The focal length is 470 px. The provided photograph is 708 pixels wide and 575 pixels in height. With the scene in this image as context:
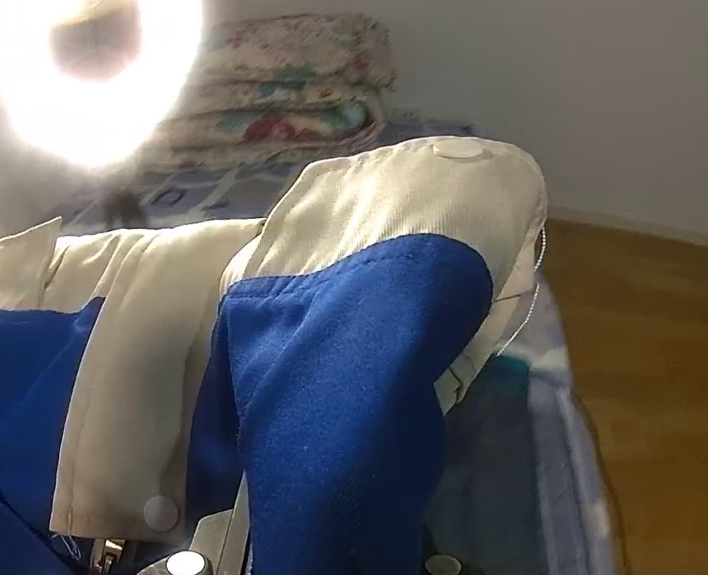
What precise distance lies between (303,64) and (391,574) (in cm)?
91.4

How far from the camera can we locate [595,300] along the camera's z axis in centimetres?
106.1

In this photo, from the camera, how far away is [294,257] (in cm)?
13.9

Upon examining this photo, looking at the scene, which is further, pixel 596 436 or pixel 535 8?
pixel 535 8

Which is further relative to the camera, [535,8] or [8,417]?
[535,8]

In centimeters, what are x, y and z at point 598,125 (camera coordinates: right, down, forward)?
(80.6, -54.9, 132.1)

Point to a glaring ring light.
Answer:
[94, 44]

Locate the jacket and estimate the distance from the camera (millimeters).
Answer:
[347, 373], 84 millimeters

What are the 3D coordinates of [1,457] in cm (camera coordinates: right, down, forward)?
(-13.8, 6.4, 13.6)

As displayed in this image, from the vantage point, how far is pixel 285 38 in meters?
0.833

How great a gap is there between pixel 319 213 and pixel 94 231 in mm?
794

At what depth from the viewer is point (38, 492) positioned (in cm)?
13.1

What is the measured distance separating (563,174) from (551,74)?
33.8 centimetres

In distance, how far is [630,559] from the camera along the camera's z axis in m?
0.522

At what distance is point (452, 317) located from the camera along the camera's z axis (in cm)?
9.1

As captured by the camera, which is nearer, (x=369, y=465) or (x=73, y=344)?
(x=369, y=465)

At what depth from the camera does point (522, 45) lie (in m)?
1.207

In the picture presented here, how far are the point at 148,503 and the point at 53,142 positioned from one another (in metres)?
0.508

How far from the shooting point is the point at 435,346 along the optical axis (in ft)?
0.282
